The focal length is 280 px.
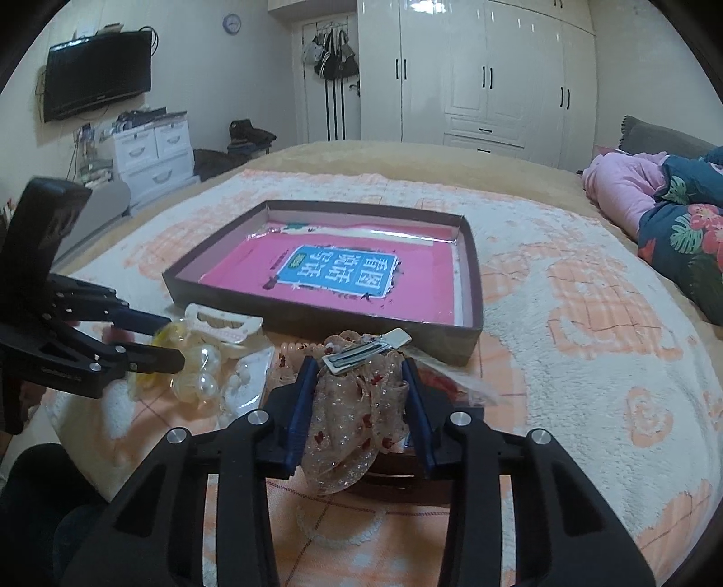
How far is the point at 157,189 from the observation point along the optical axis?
3.791 feet

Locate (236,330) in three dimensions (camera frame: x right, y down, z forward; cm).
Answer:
(-9.2, 2.5, 19.4)

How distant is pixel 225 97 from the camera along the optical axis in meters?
1.75

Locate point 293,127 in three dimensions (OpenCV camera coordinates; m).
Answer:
(-0.810, -2.125, 2.933)

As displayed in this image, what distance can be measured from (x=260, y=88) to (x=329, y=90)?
86.3 centimetres

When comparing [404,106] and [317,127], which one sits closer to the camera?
[404,106]

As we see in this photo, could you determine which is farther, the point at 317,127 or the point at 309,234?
the point at 317,127

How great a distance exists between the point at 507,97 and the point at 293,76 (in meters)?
2.46

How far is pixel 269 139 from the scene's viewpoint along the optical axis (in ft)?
6.78

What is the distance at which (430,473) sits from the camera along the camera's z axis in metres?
0.06

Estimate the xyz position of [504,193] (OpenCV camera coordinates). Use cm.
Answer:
(36.4, -25.7, 58.9)

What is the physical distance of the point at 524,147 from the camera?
6.496 feet

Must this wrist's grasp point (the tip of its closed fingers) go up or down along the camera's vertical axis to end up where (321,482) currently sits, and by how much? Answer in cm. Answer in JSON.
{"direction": "down", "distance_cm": 3.9}

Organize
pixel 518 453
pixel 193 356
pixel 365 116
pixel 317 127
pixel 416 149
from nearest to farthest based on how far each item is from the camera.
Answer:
pixel 518 453
pixel 193 356
pixel 416 149
pixel 365 116
pixel 317 127

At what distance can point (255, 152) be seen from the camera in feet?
6.71

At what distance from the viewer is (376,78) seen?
78.96 inches

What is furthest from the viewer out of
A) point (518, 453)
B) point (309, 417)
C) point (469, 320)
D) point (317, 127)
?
point (317, 127)

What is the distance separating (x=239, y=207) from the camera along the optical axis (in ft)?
1.60

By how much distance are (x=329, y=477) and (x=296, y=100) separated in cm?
372.1

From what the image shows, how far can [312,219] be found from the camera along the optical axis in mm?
401

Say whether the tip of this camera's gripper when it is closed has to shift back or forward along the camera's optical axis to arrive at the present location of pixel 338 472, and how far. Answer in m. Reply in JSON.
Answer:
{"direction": "back", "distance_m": 0.033}

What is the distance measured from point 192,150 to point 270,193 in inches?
53.22

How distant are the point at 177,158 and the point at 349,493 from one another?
1787 millimetres

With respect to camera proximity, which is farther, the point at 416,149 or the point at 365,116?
the point at 365,116

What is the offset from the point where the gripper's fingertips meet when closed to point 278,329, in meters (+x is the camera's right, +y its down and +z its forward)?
(-0.067, -0.010, 0.091)

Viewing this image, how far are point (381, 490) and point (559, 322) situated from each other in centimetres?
22.4

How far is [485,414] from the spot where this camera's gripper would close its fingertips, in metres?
0.10
